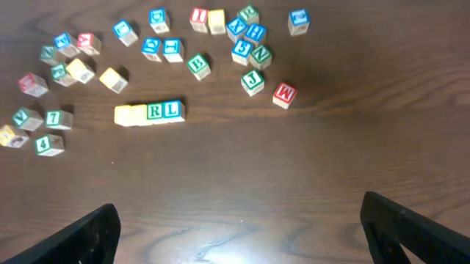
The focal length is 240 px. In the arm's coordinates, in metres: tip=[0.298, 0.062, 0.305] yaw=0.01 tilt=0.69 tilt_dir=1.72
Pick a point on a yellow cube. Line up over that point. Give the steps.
Yellow cube: pixel (123, 110)
Going straight down, the gripper lands at: (254, 198)
Gap right in the picture ≈ -0.230 m
Gap up in the picture ≈ 0.148 m
Picture right, in the arm's axes = (cos(yaw), sin(yaw)) = (cos(0.01), sin(0.01)) = (1.000, 0.010)
Picture up, in the arm's axes = (-sin(yaw), cos(yaw)) = (-0.010, 1.000)
Move = gap right * picture right + gap up * picture up = -0.230 * (1.000, 0.010) + 0.148 * (-0.010, 1.000) = (-0.231, 0.146) m
Goal = tip + move = (0.298, 0.062) + (-0.231, 0.146) = (0.067, 0.208) m
Length of the move = sqrt((-0.231)^2 + 0.146^2) = 0.273 m
Lined up before the move (within 0.02 m)? 0.273 >= 0.02, so no
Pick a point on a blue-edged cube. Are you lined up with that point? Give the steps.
Blue-edged cube: pixel (299, 17)
Going straight down, the gripper lands at: (254, 198)
Gap right in the picture ≈ 0.084 m
Gap up in the picture ≈ 0.311 m
Picture right, in the arm's axes = (cos(yaw), sin(yaw)) = (cos(0.01), sin(0.01)) = (1.000, 0.010)
Picture up, in the arm's axes = (-sin(yaw), cos(yaw)) = (-0.010, 1.000)
Move = gap right * picture right + gap up * picture up = 0.084 * (1.000, 0.010) + 0.311 * (-0.010, 1.000) = (0.081, 0.312) m
Goal = tip + move = (0.298, 0.062) + (0.081, 0.312) = (0.379, 0.374) m
Length of the move = sqrt(0.081^2 + 0.312^2) = 0.322 m
Lined up (within 0.02 m)? 0.322 >= 0.02, so no
